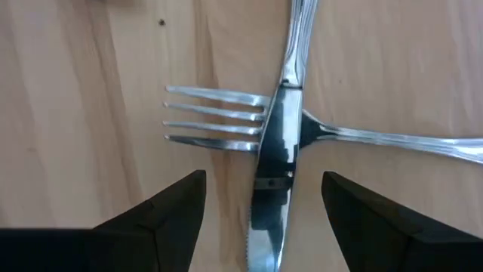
Estimate the sideways and vertical offset of the fork at pixel <252, 99> from the gripper's line of sight.
A: left: 0.6 cm; up: 3.2 cm B: left: 0.6 cm; down: 3.2 cm
-> A
How far away is the knife at pixel <273, 158> from the hand's fingertips?
A: 2.4 cm B: 1.3 cm
-> B
Compute the distance along the gripper's forward axis from the finger tips to the fork at pixel <252, 99>.
A: 4.4 cm B: 2.1 cm
-> B
